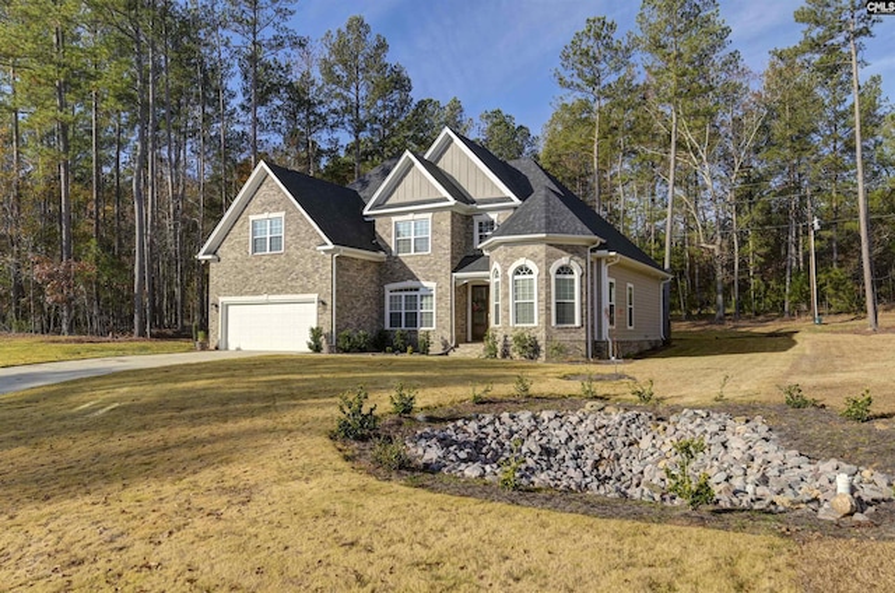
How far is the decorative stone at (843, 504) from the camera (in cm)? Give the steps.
Opposite edges: (830, 505), (857, 505)
True size ≈ 23.6 cm
Apparent size = 857 − 830 = 27 px
Focal length ≈ 560 px
Distance from the camera = focal length × true size ÷ apparent size = 560 × 23.6 ÷ 27 = 489.5 cm
